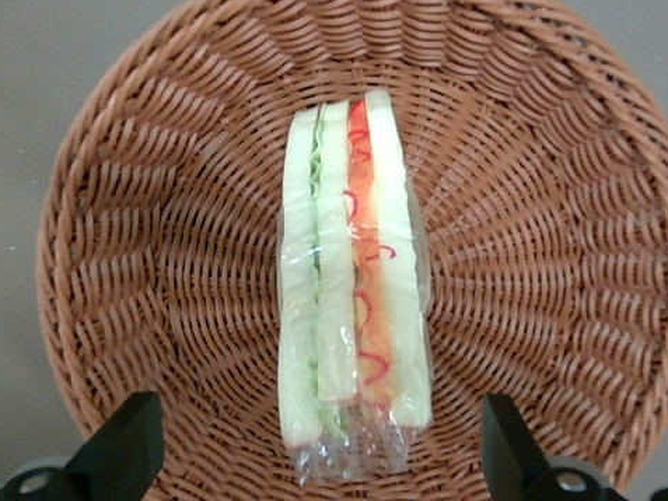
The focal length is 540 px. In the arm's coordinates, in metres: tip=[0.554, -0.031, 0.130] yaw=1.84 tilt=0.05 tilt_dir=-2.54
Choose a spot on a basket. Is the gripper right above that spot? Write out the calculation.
Basket: at (572, 237)
Spot straight below the gripper: (327, 396)
Offset right in the image ≈ 0.115 m
Offset up in the image ≈ 0.034 m
Image right, in the arm's axes = (cos(yaw), sin(yaw)) = (cos(1.84), sin(1.84)) = (-0.266, 0.964)
Image up, in the arm's axes = (-sin(yaw), cos(yaw)) = (-0.964, -0.266)
Move = offset right × image right + offset up × image up = 0.115 × (-0.266, 0.964) + 0.034 × (-0.964, -0.266) = (-0.063, 0.102) m
New position = tip + move = (0.554, -0.031) + (-0.063, 0.102) = (0.491, 0.071) m
Length of the move = √((-0.063)² + 0.102²) = 0.120 m
Lined up (within 0.02 m)? 0.120 ≥ 0.02, so no
